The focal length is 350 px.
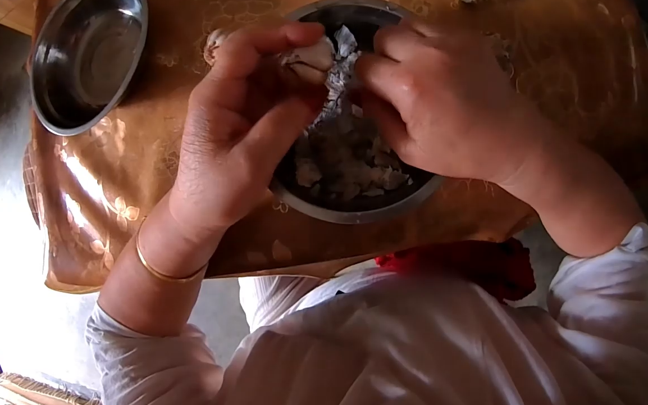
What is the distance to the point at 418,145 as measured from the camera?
0.649ft

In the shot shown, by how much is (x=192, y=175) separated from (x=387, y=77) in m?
0.12

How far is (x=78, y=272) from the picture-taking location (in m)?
0.34

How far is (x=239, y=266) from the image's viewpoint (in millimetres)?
313

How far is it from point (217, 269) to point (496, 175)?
0.25m

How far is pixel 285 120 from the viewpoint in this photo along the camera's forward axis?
6.99 inches

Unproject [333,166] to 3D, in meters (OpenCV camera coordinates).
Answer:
(0.008, -0.027, 0.263)

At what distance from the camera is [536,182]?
0.626 ft

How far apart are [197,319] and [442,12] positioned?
3.682 ft

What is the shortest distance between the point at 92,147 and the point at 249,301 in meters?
0.37

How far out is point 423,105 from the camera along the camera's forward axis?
0.18m

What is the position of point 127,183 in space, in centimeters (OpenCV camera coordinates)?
(-20.6, -1.6, 32.2)

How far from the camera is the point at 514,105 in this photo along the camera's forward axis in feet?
0.58

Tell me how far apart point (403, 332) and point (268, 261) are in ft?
0.45

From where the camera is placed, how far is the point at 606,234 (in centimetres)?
21.1

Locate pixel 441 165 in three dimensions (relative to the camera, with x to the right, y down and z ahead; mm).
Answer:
(71, -21, 200)

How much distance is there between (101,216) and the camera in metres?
0.33
